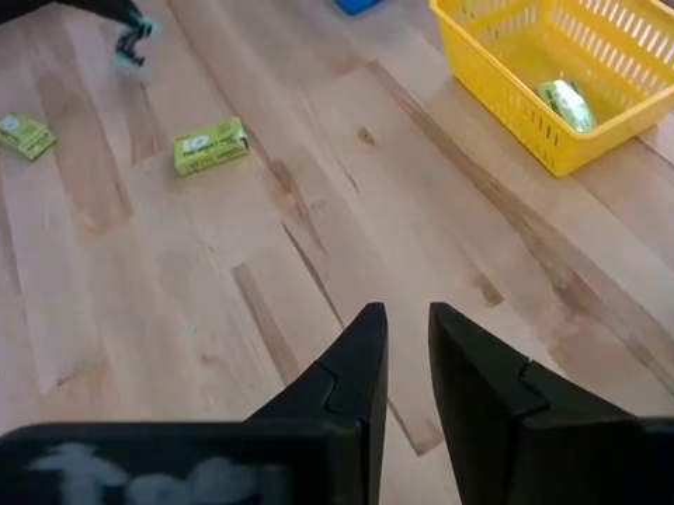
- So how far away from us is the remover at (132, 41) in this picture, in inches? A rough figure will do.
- about 16 inches
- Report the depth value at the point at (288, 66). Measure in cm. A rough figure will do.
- about 38 centimeters
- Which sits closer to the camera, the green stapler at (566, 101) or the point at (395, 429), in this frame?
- the point at (395, 429)
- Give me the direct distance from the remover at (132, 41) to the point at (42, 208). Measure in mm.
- about 167 millimeters
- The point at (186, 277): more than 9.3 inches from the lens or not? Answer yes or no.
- yes
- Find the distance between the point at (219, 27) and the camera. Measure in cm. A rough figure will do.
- about 43 centimeters
